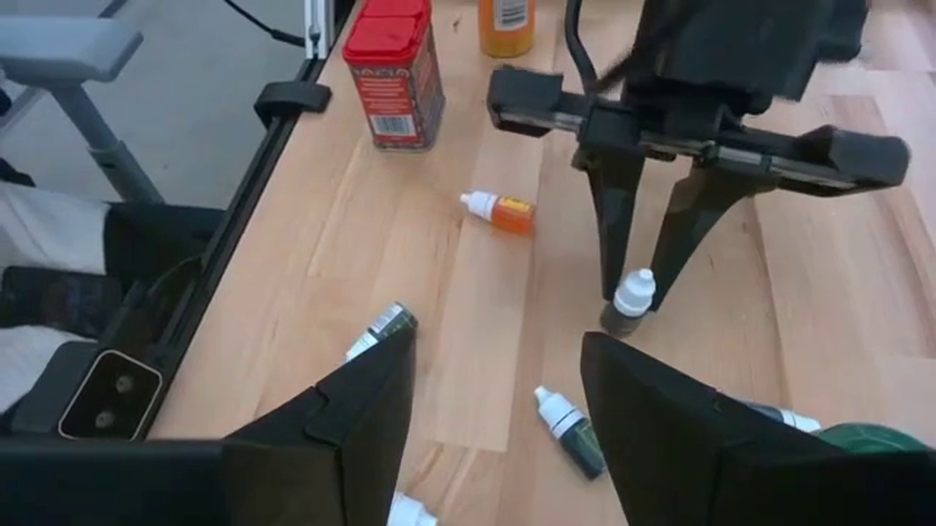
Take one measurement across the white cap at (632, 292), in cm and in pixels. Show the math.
True size ≈ 1.8 cm
Opposite edges: (614, 292), (654, 292)
Size in the image = 654 - 614 = 40 px
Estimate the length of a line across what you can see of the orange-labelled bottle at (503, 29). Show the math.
True size ≈ 4.3 cm
Opposite edges: (478, 29), (533, 29)
Size in the image = 533 - 478 = 55 px
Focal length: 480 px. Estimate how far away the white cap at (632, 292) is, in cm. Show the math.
Depth = focal length × true size / size in the image = 480 × 1.8 / 40 = 21.6 cm
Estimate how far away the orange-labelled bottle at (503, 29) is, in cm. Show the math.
Depth = focal length × true size / size in the image = 480 × 4.3 / 55 = 37.5 cm
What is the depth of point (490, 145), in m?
0.346
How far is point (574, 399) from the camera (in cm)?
24.7
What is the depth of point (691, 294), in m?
0.271
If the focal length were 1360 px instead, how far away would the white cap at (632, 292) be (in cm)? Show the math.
Depth = focal length × true size / size in the image = 1360 × 1.8 / 40 = 61.2 cm
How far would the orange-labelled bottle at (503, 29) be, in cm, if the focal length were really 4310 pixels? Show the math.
Depth = focal length × true size / size in the image = 4310 × 4.3 / 55 = 337.0 cm
